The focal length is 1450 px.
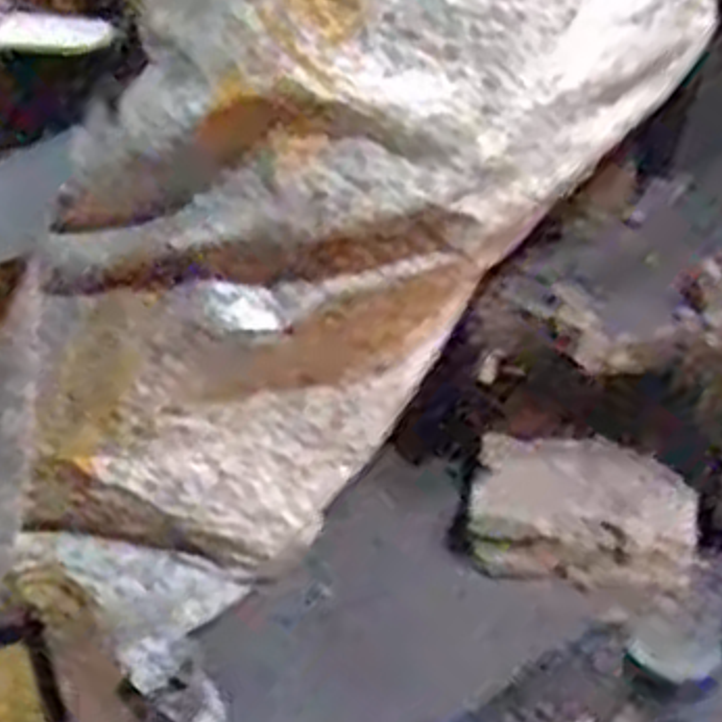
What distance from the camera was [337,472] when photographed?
1.047 m

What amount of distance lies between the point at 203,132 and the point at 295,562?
1.214ft

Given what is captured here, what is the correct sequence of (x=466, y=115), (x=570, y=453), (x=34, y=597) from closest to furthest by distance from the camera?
(x=466, y=115) < (x=34, y=597) < (x=570, y=453)

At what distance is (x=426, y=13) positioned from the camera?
74.2cm

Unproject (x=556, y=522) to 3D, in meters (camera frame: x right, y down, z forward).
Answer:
(0.145, 0.120, 1.101)

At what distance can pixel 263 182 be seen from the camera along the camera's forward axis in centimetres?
82.9

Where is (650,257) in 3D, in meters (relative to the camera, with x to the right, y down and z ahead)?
(0.201, -0.072, 1.016)

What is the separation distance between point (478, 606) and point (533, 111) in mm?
448

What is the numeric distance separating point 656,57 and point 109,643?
534mm

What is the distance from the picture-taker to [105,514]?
1.020 meters

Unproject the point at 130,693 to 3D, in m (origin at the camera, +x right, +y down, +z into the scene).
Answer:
(-0.154, 0.221, 0.985)

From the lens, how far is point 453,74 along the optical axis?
0.763 m

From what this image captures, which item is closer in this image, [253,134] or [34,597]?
[253,134]

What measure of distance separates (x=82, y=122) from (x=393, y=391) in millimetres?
283

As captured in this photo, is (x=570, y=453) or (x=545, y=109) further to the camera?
(x=570, y=453)

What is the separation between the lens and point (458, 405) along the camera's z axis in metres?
1.101

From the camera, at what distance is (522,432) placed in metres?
1.102

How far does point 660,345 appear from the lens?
1.040 metres

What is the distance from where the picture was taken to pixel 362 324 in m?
0.973

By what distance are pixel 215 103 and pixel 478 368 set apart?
0.353 m

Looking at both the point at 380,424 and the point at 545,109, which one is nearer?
the point at 545,109

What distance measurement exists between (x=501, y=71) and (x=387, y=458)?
426mm

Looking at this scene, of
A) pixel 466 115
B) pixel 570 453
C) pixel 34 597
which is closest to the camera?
pixel 466 115
